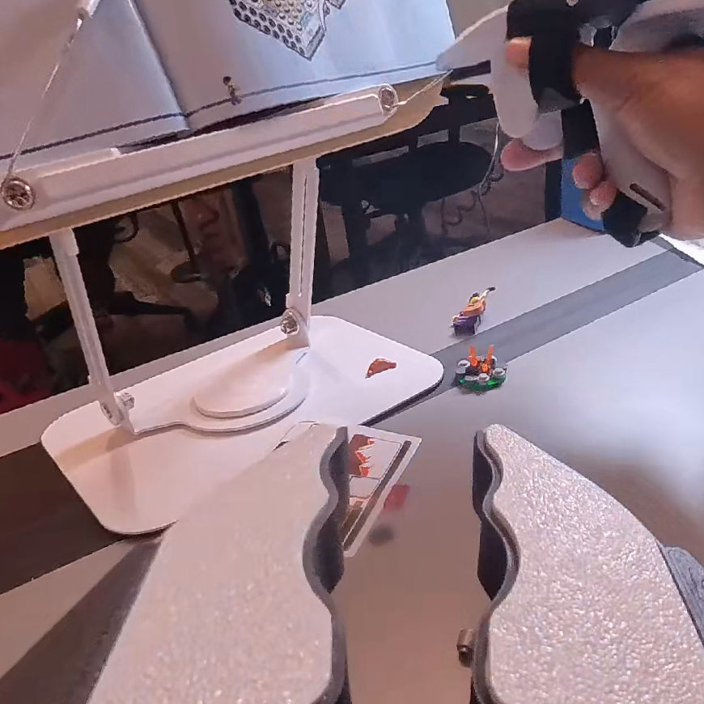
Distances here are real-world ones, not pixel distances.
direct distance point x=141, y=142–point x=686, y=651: 0.29 meters
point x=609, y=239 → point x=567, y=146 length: 0.25 meters
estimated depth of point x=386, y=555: 0.28 meters
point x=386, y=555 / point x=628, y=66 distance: 0.25 meters
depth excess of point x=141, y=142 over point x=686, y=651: 0.24 meters
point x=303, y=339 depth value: 0.48 meters
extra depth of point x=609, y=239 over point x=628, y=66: 0.28 meters
